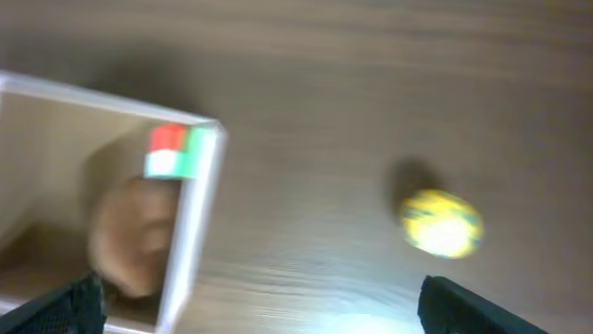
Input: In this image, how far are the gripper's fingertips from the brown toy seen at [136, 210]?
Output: 10.1in
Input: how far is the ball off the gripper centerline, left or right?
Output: right 6.7in
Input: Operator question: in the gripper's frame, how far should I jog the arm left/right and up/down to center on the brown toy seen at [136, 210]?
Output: left 4.9in, down 3.9in
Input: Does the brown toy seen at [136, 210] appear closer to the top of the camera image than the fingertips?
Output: yes
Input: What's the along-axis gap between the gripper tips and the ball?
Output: 8.4in
